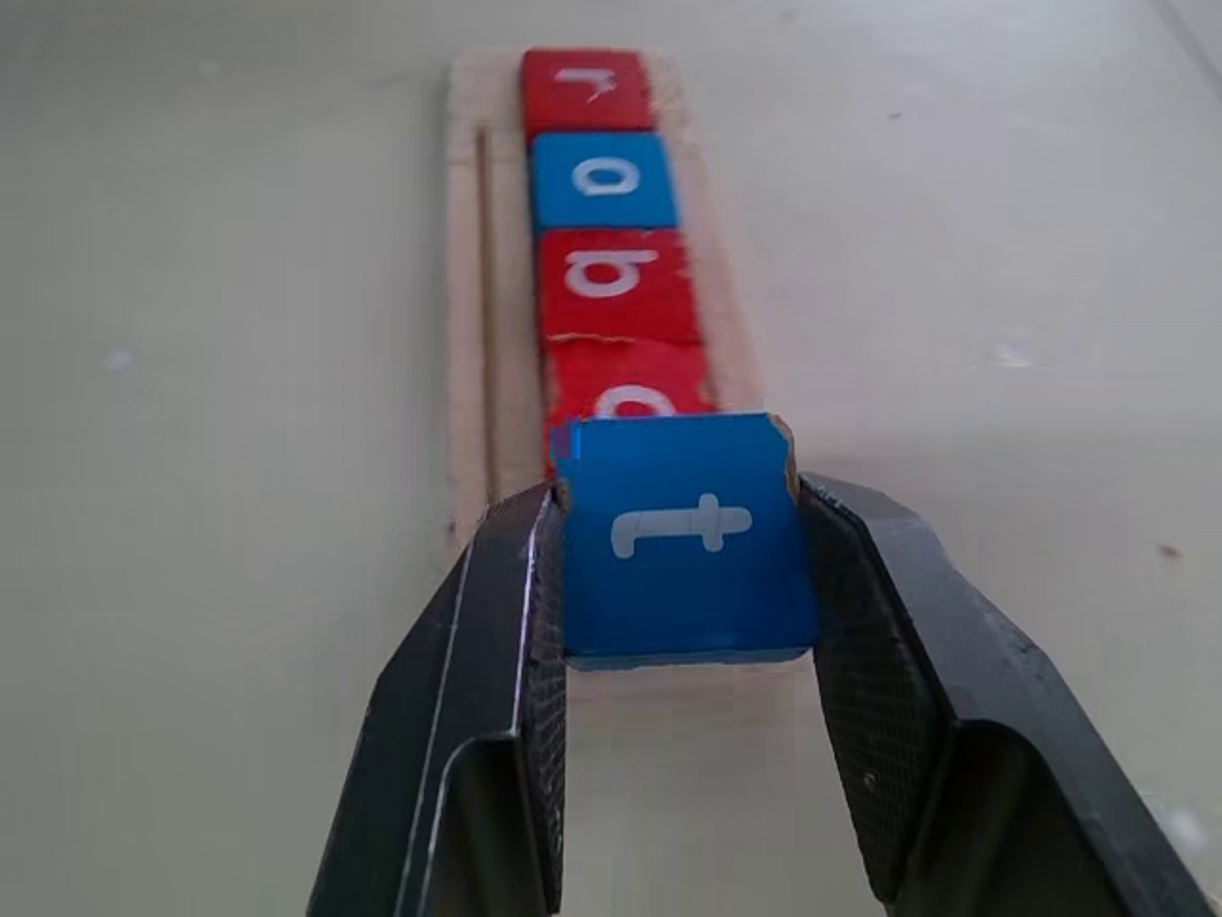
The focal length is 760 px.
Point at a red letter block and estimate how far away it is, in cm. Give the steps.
Position in the image: (613, 285)
Opposite edges: (541, 286), (690, 286)
Apparent size = 690 - 541 = 149 px
Actual size ≈ 3.1 cm
Distance = focal length · actual size / apparent size = 760 · 3.1 / 149 = 15.8 cm
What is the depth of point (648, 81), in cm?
19.2
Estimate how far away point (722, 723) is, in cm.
10.5
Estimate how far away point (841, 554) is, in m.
0.079
